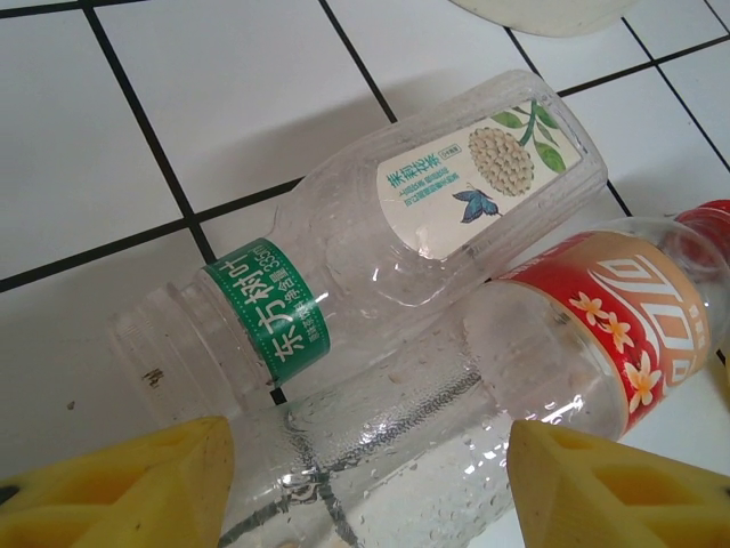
* **depth to point (299, 520) (millimetres):** 143
* **camera range to the red-labelled bottle at (616, 320) (millimetres):** 126
* **farthest of point (617, 246) and point (310, 114):** point (310, 114)
* **camera proximity point (274, 177) vs point (625, 388):** point (625, 388)
